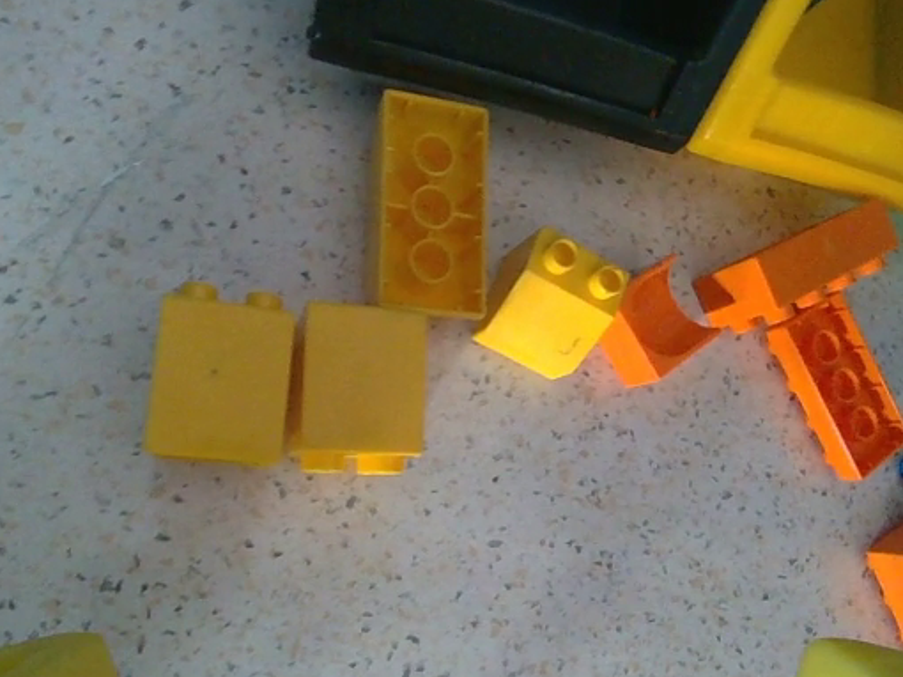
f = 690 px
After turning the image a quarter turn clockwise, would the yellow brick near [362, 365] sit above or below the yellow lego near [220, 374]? below
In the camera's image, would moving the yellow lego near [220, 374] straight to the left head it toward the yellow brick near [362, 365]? no
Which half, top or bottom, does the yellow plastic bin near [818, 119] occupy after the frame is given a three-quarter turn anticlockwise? bottom
